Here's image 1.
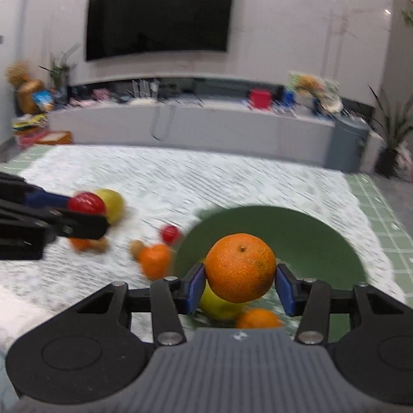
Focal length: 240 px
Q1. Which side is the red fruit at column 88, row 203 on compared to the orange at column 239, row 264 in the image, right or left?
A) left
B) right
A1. A) left

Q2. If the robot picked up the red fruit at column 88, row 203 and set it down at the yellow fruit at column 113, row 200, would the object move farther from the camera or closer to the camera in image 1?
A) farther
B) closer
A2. A) farther

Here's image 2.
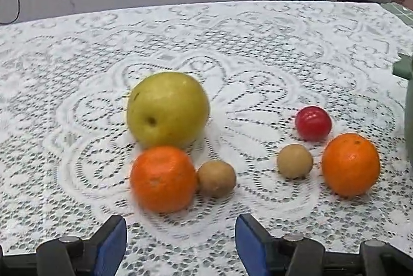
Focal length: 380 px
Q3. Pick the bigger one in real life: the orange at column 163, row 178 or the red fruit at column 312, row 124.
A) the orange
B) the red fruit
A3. A) the orange

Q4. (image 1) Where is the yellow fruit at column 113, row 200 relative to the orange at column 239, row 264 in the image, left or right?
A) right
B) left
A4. B) left

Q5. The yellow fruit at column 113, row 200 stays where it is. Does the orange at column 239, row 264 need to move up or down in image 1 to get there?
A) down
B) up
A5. B) up

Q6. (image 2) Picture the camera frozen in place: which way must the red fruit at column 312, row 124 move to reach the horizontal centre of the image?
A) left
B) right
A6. A) left

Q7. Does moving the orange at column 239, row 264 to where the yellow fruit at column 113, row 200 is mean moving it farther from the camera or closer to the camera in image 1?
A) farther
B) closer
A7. A) farther

